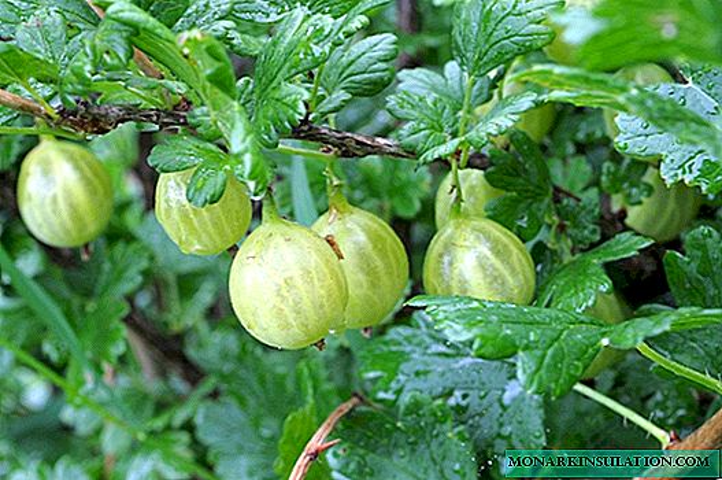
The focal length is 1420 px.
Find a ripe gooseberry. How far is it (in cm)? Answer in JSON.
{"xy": [287, 284], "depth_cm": 24.2}
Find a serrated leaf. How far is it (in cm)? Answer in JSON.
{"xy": [547, 335], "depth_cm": 22.2}
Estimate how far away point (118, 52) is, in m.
0.22
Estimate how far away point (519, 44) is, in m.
0.26
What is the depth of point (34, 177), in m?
0.33
